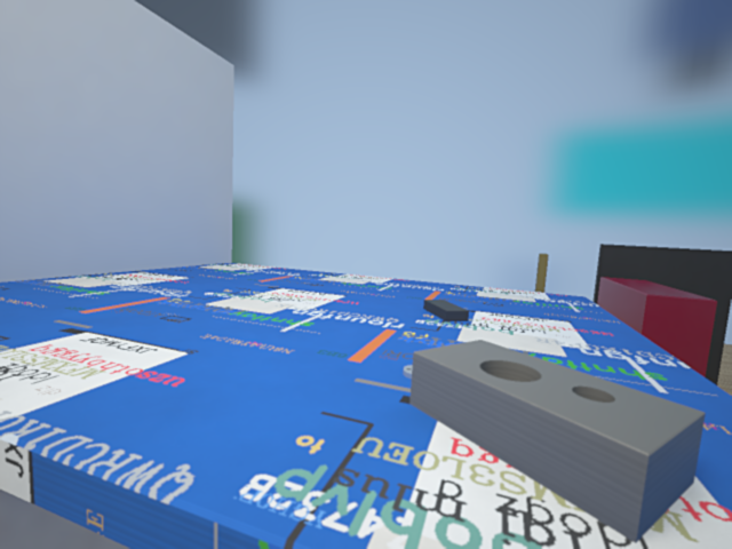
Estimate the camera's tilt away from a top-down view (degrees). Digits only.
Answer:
84
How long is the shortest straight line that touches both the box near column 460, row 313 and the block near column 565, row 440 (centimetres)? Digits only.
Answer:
19.3
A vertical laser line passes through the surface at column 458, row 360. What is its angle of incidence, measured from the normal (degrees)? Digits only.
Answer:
0
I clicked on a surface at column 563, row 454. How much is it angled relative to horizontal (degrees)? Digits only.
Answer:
90
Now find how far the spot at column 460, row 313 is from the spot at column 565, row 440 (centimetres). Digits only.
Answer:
31.2
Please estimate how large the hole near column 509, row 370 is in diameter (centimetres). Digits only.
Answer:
3.2
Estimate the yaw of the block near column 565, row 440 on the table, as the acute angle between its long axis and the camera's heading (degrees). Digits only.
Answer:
35
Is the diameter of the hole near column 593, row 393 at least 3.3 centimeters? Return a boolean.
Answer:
false
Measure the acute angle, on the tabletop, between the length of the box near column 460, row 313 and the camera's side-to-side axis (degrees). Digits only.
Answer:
77
